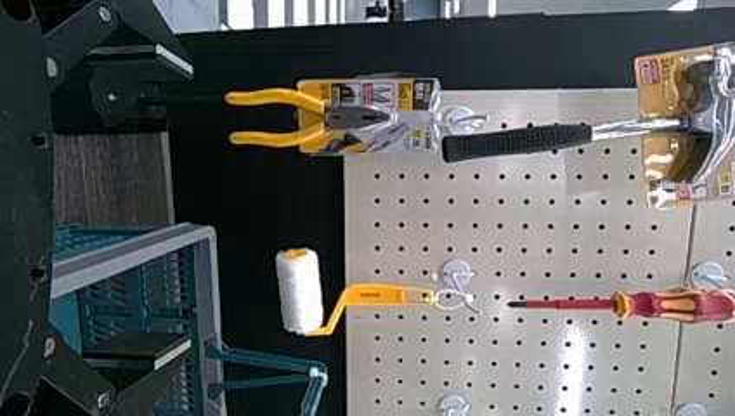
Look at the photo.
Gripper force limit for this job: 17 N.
Operator: Can you tell if the spot at (486, 143) is more than 60 centimetres away from the camera?
Robot: No
Operator: I want the one farther from the camera, the spot at (522, 252) or the spot at (704, 165).
Robot: The spot at (522, 252)
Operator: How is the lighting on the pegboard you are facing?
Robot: Bright, with a glare spot near the bottom
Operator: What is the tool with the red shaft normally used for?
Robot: Turning screws
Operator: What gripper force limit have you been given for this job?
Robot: My gripper force limit for this job is 17 N.
Operator: Judge whether the paint roller at (345, 299) lies more than 21 centimetres away from the camera.
Robot: Yes
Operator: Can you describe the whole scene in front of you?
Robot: I see a pale pegboard display, turned sideways in the view, with pliers, a hammer, a small paint roller and a screwdriver hanging on it. A teal and grey basket is at the lower left, and dark gripper parts run along the left edge.
